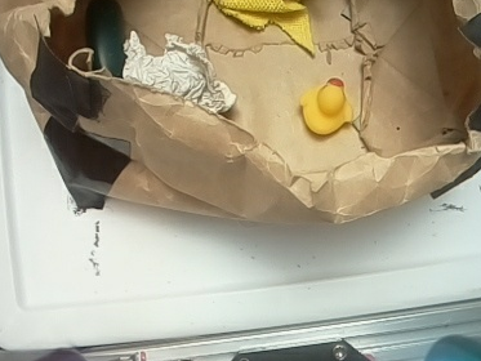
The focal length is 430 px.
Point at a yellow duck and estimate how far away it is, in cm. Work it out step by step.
Pixel: (326, 110)
Edges: (305, 119), (346, 98)
Size in pixels = √((346 - 305)² + (119 - 98)²) = 46 px
Actual size ≈ 2.9 cm
Distance = focal length · actual size / size in pixels = 430 · 2.9 / 46 = 27.1 cm
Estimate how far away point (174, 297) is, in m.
0.28
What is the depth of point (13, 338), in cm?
28.7
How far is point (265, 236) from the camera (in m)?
0.28
